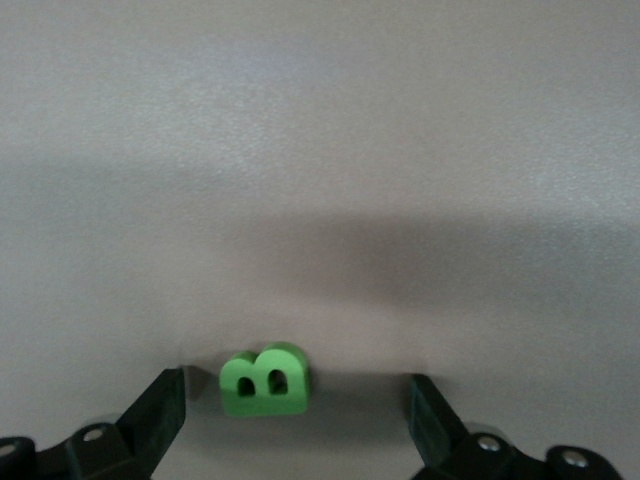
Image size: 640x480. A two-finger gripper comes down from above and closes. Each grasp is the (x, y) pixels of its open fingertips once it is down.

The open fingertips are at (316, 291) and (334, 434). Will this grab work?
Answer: No

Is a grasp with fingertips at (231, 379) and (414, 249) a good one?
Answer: No

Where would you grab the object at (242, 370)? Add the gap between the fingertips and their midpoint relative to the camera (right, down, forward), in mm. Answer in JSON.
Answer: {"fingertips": [[261, 313], [270, 432]], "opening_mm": 47, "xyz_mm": [-21, 48, 143]}

